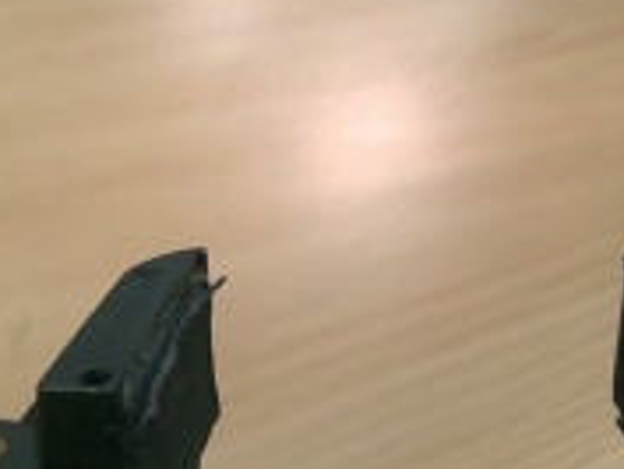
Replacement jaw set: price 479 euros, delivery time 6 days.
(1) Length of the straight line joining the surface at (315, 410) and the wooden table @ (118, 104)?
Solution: Taking depth into account, the surface at (315, 410) and the wooden table @ (118, 104) are 180 millimeters apart.
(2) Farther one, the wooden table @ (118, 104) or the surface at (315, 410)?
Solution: When the wooden table @ (118, 104) and the surface at (315, 410) are compared by camera distance, the farther is the wooden table @ (118, 104).
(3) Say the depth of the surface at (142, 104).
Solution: The surface at (142, 104) sits 346 millimeters from the camera.
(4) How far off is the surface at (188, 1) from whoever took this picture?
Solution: The surface at (188, 1) lies at roughly 425 millimeters from the camera.
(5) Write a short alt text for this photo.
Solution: Black gripper fingers above a bare wood-grain surface
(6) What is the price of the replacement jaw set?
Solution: 479 euros
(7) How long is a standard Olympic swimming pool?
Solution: A standard Olympic swimming pool is 50 metres long.
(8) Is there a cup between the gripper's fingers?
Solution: No
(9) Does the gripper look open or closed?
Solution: Open
